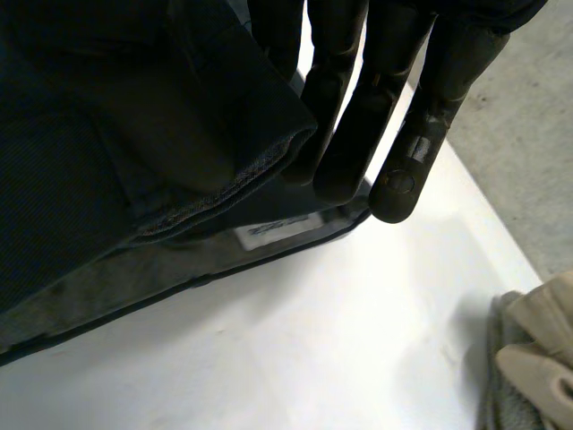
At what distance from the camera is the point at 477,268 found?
0.394m

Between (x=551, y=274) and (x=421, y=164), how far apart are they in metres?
0.583

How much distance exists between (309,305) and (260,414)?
66 mm

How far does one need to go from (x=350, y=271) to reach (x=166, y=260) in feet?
0.429

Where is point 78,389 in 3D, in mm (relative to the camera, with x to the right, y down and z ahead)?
(-70, 61, 120)

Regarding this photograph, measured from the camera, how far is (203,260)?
0.174 m

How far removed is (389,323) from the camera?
0.243 metres

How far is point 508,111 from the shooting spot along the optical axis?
534mm

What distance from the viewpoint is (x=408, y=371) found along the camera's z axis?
0.763 ft

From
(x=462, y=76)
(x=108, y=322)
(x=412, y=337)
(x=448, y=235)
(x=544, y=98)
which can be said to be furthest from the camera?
(x=544, y=98)

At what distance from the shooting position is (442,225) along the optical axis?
0.389 metres

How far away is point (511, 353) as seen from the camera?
23.8 cm

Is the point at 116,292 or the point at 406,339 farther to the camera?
the point at 406,339

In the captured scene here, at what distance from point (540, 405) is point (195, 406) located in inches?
8.00

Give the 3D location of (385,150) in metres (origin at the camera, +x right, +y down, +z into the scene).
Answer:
(0.111, -0.067, 0.383)

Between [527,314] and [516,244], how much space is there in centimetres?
39.7

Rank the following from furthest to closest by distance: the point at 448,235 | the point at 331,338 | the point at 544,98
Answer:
1. the point at 544,98
2. the point at 448,235
3. the point at 331,338

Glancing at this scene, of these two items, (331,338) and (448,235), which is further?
(448,235)

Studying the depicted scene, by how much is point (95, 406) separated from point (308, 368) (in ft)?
0.334

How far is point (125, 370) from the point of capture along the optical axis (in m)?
0.131

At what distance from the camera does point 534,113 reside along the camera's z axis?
0.515 metres

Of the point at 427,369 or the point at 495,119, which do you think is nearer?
the point at 427,369

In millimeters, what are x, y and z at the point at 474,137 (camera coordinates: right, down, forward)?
(311, -122, 571)
